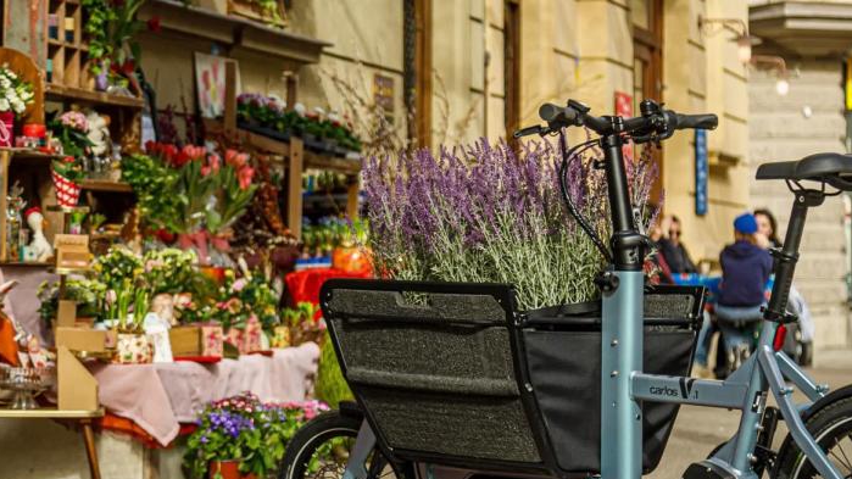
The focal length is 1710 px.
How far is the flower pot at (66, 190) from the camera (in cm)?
913.3
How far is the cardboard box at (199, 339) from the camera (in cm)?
903.9
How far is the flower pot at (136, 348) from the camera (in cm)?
859.4
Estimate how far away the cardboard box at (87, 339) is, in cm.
826.6
